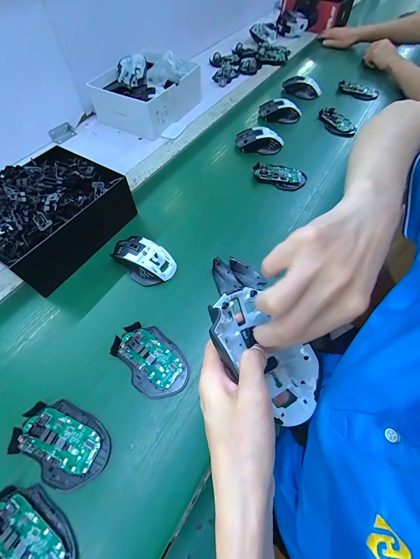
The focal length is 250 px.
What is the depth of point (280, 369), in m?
0.204
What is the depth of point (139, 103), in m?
0.645
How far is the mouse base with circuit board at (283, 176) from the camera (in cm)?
56.0
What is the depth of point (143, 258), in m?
0.411
